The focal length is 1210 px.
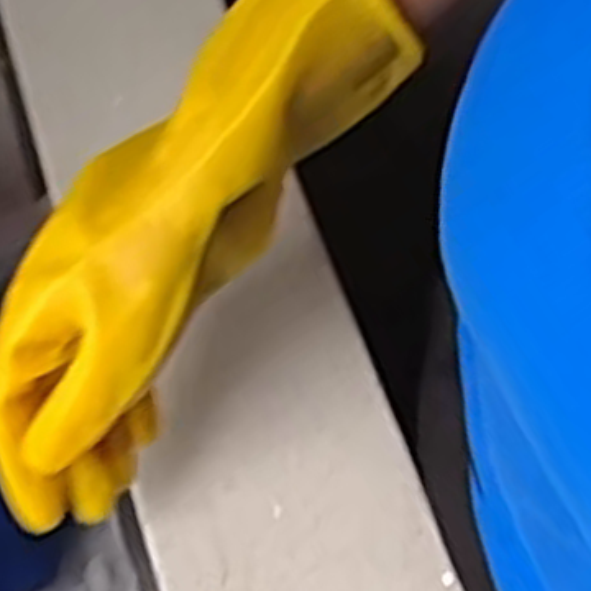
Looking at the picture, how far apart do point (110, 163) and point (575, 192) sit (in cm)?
24.9

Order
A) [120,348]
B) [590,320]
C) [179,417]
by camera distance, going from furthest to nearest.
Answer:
[179,417]
[120,348]
[590,320]

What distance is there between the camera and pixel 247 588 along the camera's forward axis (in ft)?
1.743

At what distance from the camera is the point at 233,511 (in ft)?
1.793

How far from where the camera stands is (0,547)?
750 mm

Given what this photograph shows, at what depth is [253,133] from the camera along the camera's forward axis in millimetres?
432

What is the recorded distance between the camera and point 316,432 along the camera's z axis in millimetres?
563

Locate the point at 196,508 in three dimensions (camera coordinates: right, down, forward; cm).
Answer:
(-4.3, 9.2, 54.6)

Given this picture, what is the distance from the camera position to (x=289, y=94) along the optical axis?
43.4 centimetres

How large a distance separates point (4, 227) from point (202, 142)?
0.240 m

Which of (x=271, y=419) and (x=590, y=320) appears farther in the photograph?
(x=271, y=419)

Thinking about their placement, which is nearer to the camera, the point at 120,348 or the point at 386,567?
the point at 120,348

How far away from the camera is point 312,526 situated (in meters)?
0.545

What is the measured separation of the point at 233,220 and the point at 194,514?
15.6 centimetres

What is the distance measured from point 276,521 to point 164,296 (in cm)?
14.9

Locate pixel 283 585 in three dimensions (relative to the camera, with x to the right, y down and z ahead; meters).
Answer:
(-0.005, 0.122, 0.532)

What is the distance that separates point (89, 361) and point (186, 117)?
0.095 metres

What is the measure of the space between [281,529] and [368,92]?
198 mm

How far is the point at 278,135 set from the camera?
0.440m

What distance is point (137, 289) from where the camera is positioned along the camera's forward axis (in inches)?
17.20

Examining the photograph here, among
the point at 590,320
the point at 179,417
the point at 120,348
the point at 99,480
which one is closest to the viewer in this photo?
the point at 590,320

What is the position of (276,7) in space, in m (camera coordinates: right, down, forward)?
(-0.007, -0.105, 0.434)
